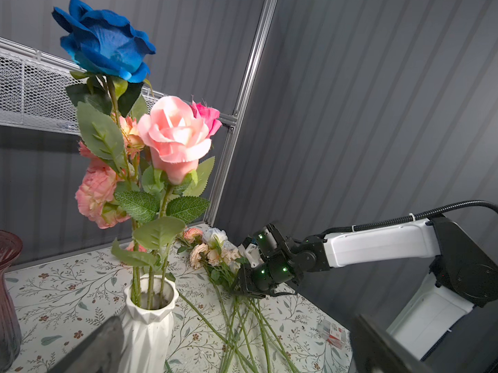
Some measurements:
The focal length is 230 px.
**Question:** A curtain is raised over the photo from its bottom edge. Which of the deep blue rose at pixel (104, 45) or the pink rose at pixel (173, 132) gets covered first?
**Answer:** the pink rose

**Question:** After spinning the image a half circle, would the pink rose at pixel (173, 132) lie right or left of centre?
**Answer:** right

**Question:** For someone standing in front of the camera and facing it, is the deep blue rose at pixel (104, 45) to their right or left?
**Answer:** right

**Question:** To slide the white vase to the nearest side edge of the photo, which way should it move, left or right?
**Answer:** left

**Question:** Judging sizes from this photo as if everything were the same distance away, would you underestimate or overestimate the size of the deep blue rose at pixel (104, 45) relative to the white vase?
**Answer:** overestimate

**Question:** With two side-by-side cameras at this spot, which would have the smaller pixel offset between views: the white vase or the deep blue rose at pixel (104, 45)?
**Answer:** the white vase

